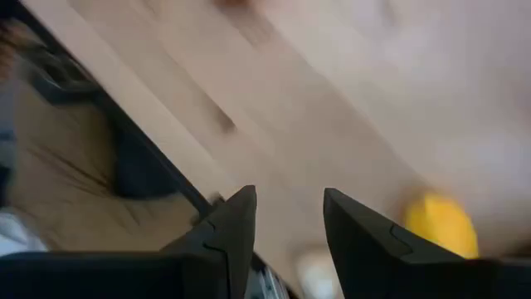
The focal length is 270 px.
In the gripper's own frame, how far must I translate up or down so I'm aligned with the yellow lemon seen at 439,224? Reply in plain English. It's 2.7 inches down.
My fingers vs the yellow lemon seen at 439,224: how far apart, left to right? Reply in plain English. Roughly 4.7 inches right.
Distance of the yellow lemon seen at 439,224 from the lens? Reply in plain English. 8.0 inches from the camera.
